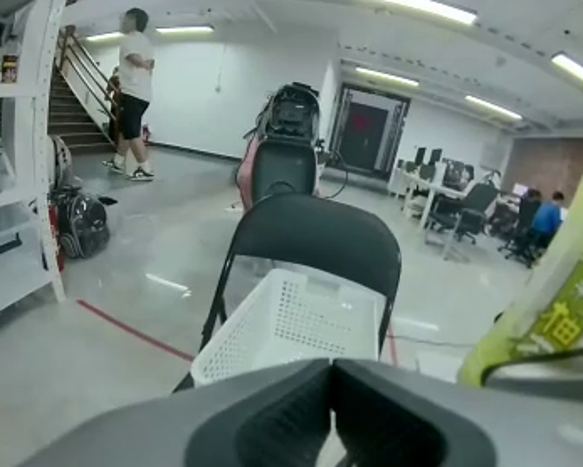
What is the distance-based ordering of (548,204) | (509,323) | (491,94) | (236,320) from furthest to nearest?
(491,94) > (548,204) > (236,320) > (509,323)

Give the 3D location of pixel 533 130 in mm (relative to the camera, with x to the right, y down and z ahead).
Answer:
(5163, -2316, 3812)

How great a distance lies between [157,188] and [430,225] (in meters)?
3.785

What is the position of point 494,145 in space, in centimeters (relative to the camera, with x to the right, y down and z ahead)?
(444.1, -200.8, 438.8)

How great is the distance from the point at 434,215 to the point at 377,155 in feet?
10.546

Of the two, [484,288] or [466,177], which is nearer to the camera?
[484,288]

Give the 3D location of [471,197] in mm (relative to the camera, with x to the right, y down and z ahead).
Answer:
(2169, -452, 2607)

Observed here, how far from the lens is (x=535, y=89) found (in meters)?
2.744

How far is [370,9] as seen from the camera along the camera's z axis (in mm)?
2230

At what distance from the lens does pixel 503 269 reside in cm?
255.8

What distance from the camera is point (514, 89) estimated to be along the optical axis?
3.119 m

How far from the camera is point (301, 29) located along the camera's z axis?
3536mm

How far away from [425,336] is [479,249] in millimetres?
2766

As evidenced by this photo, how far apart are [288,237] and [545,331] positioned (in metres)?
0.564

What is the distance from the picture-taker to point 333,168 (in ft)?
20.344

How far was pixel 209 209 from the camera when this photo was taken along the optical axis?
272.6 cm

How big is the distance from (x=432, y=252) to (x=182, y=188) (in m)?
3.043

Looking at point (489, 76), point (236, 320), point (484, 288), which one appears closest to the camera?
point (236, 320)

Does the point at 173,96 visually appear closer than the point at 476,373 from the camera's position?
No

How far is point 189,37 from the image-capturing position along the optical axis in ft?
12.991

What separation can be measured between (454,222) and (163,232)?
113.55 inches

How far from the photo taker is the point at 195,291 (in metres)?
1.438

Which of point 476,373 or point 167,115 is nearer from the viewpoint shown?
point 476,373
